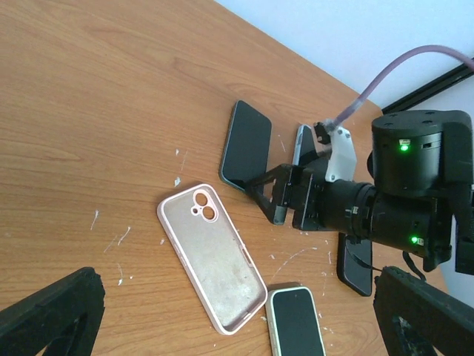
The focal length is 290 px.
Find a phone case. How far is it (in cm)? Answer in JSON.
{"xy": [209, 248], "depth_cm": 31.6}
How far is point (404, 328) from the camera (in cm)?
8.0
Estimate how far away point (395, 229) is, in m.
0.248
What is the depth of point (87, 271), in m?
0.088
